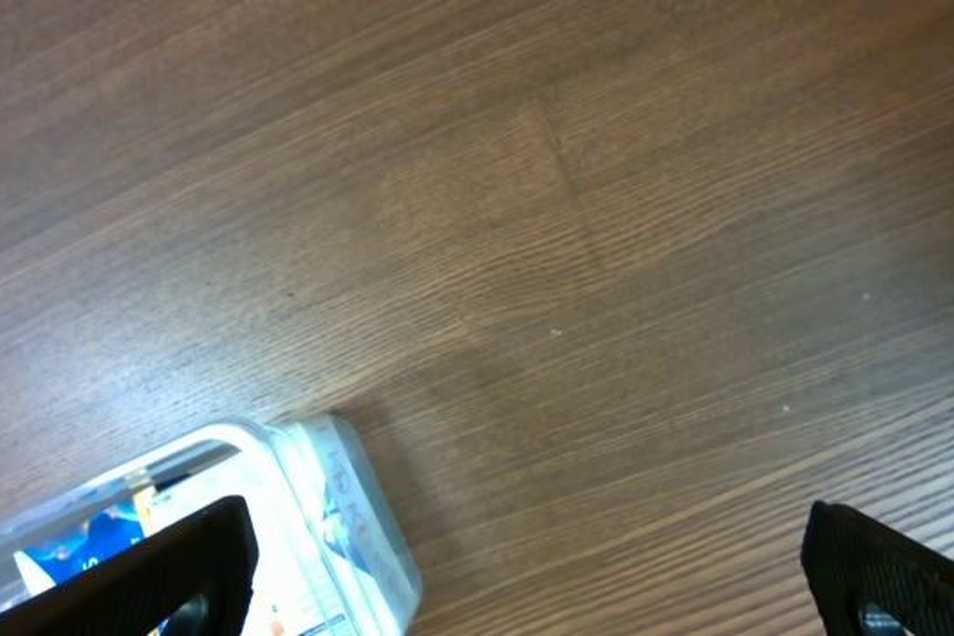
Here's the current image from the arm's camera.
Sideways distance, fingertips to the container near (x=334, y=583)? (in inches) Reply in plain English. Roughly 3.6 inches to the left.
How far ahead along the tool axis is the container from the TCP? (in inches) Reply in plain English. 4.1 inches along the approach axis.
